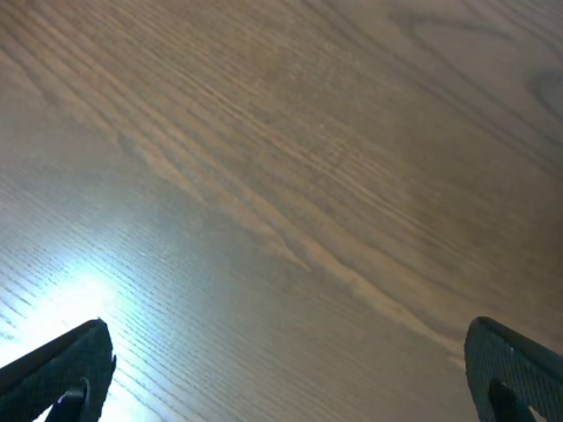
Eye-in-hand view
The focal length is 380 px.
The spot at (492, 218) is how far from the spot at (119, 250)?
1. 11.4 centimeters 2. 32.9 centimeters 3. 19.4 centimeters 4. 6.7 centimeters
2
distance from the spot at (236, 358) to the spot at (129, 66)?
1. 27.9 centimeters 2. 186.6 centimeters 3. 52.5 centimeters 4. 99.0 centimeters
1
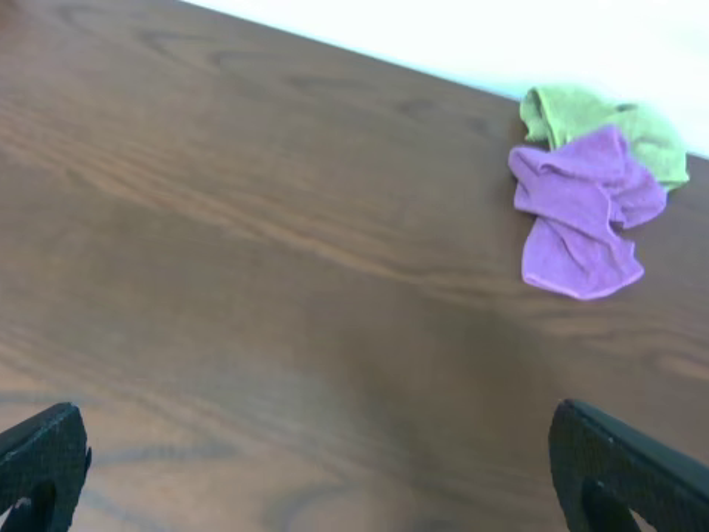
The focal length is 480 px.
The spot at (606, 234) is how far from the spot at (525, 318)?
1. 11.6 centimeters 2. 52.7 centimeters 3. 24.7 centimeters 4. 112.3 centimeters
1
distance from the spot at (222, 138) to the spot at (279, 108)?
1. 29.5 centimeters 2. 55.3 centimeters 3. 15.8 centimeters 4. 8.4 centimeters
4
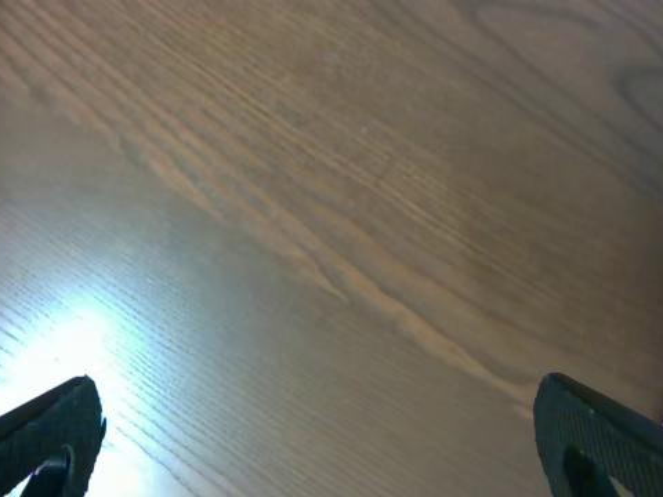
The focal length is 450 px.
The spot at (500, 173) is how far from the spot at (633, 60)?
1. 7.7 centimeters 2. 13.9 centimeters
2
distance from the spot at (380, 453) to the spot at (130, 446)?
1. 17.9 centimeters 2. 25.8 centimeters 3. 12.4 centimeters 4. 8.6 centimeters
1
